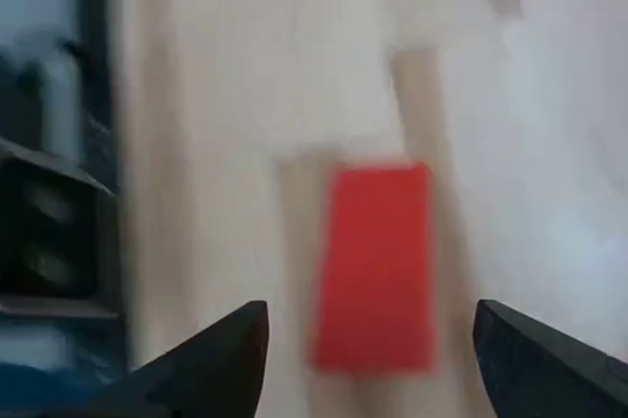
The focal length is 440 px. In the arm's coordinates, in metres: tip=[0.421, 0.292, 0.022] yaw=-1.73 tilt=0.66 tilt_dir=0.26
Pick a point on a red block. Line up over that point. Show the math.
Red block: pixel (374, 263)
Spot straight below the gripper: (390, 325)
Error right in the picture ~ -0.002 m
Error up in the picture ~ 0.016 m
Picture right, in the arm's axes = (cos(yaw), sin(yaw)) = (cos(-1.73), sin(-1.73)) = (-0.159, -0.987)
Picture up, in the arm's axes = (-sin(yaw), cos(yaw)) = (0.987, -0.159)
Move = error right * picture right + error up * picture up = -0.002 * (-0.159, -0.987) + 0.016 * (0.987, -0.159) = (0.016, -0.001) m
Goal = tip + move = (0.421, 0.292) + (0.016, -0.001) = (0.437, 0.291) m
Length of the move = sqrt(0.016**2 + (-0.001)**2) = 0.016 m
Already lined up (within 0.02 m)? 0.016 < 0.02, so yes
